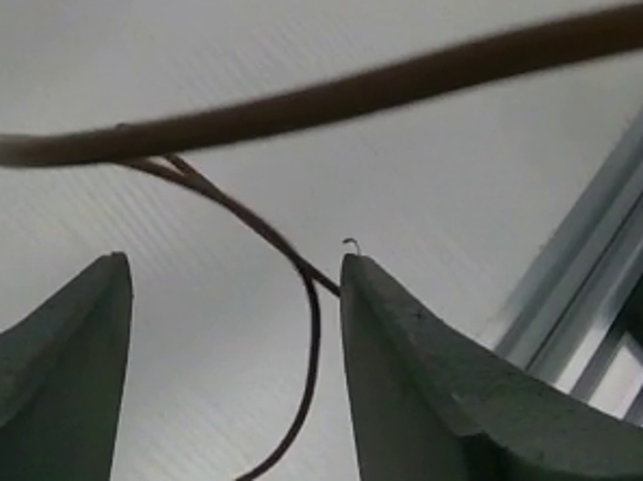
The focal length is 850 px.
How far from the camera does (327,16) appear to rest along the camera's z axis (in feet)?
1.21

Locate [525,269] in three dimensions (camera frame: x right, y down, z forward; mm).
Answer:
(89, 13, 396)

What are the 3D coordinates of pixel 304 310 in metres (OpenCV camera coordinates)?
(-0.009, 0.028, 0.335)

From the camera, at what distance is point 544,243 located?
0.41 meters

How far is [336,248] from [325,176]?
0.03m

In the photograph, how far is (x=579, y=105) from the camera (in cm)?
43.5

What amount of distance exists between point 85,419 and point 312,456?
227 mm

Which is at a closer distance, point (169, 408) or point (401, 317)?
point (401, 317)

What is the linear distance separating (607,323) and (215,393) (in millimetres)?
198

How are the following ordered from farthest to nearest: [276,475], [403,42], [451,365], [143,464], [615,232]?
[615,232] > [403,42] > [276,475] > [143,464] > [451,365]

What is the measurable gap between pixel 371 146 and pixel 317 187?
34 mm

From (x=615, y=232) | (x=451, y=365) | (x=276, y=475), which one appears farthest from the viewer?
(x=615, y=232)

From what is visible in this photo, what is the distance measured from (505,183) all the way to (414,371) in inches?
12.45

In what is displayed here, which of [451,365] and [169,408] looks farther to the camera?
[169,408]

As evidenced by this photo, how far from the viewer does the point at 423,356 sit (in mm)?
100

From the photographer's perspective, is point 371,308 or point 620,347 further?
point 620,347

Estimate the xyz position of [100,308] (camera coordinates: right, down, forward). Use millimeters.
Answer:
(-32, 10, 118)

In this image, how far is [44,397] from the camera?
8.7cm

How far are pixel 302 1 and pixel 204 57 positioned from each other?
57 millimetres

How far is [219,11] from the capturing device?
0.34 m

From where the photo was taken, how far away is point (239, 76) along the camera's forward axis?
34.0 centimetres

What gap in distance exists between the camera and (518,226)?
39.9cm

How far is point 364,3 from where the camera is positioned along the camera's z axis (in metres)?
0.38
